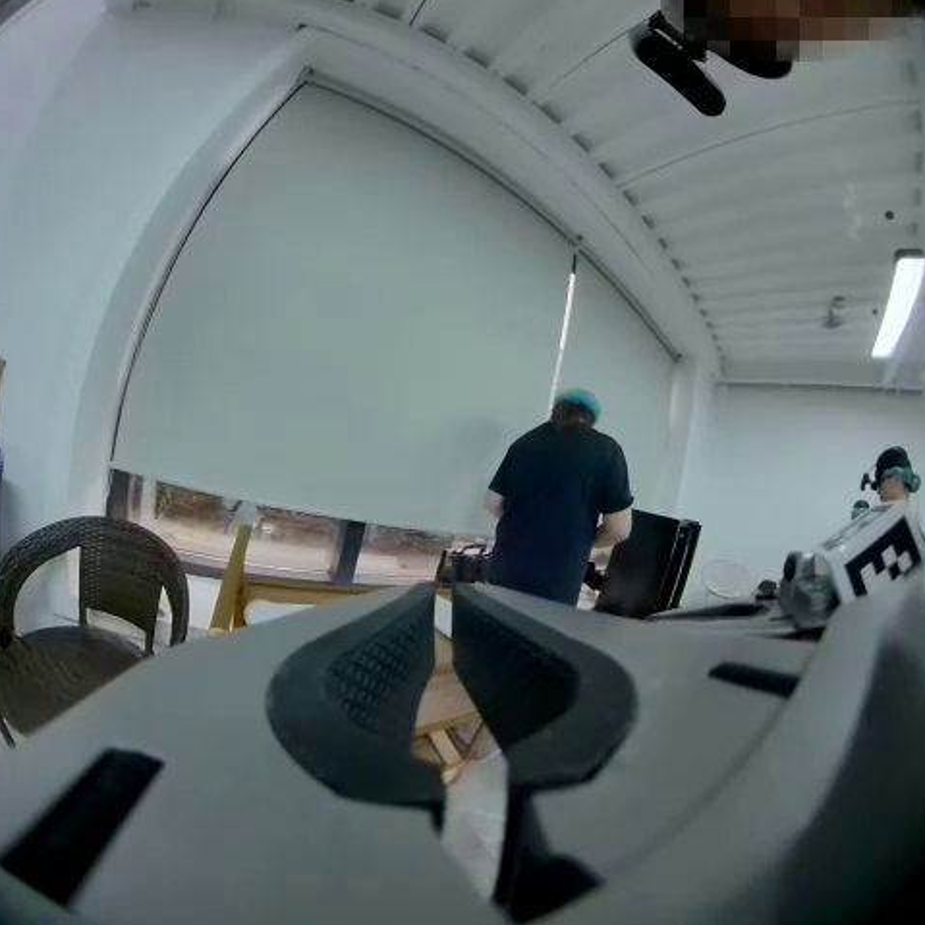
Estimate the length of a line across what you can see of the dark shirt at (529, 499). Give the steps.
True span ≈ 40.9 cm
Edge pixels: (492, 481), (596, 532)
Apparent span = √((596 - 492)² + (532 - 481)²) = 116 px
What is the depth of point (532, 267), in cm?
138.1
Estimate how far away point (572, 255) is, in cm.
154.4
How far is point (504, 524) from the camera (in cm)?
102.4
